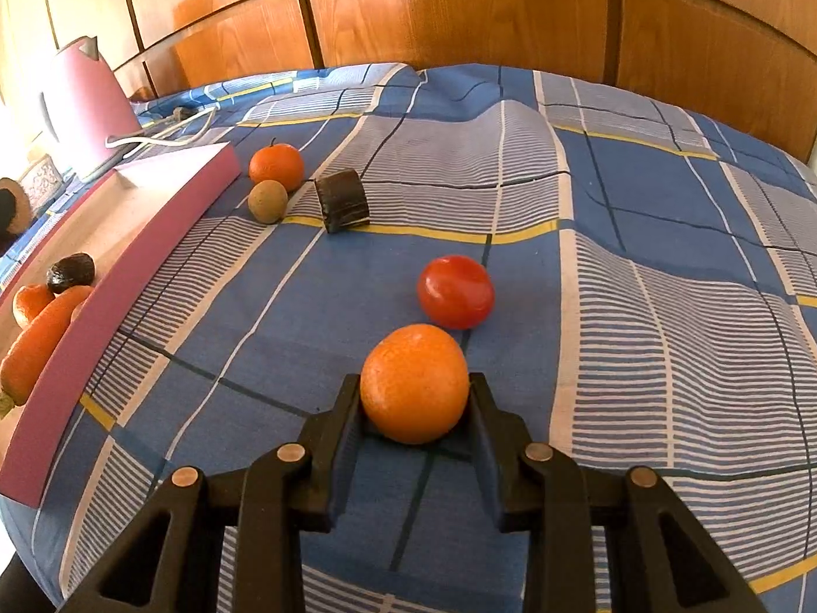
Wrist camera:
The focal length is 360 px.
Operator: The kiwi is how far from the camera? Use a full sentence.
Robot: The range from the camera to the kiwi is 199 mm.
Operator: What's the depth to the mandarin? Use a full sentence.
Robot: From the viewpoint of this photo, the mandarin is 212 mm away.
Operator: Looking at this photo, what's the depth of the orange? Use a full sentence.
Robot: The scene depth at the orange is 96 mm.
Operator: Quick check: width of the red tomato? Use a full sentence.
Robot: A gripper closing on the red tomato needs an opening of about 29 mm.
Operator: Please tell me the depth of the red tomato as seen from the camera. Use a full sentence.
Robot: From the lens, the red tomato is about 130 mm away.
